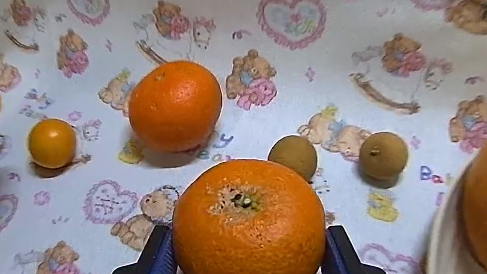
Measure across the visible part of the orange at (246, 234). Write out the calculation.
True span ≈ 4.6 cm
Endpoints: (172, 234), (324, 234)
Span in pixels = 324 - 172 = 152 px
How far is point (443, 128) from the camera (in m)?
0.188
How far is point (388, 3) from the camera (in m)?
0.161
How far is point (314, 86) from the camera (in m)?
0.202
